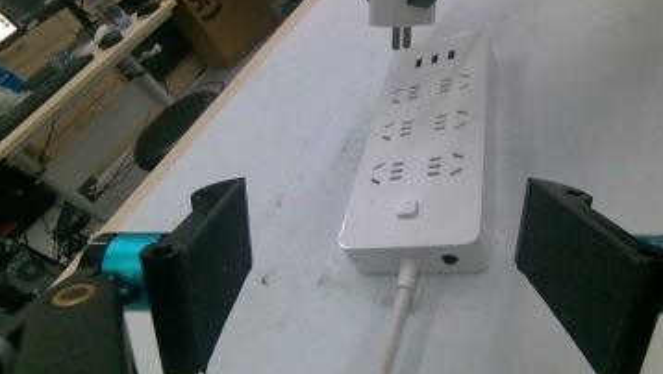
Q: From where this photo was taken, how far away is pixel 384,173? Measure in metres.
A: 0.272
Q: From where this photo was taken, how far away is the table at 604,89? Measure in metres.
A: 0.270
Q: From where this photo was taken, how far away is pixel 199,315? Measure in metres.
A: 0.077
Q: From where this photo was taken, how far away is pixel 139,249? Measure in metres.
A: 0.084
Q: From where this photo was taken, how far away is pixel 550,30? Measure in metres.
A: 0.340
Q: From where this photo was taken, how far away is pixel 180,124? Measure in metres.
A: 1.185
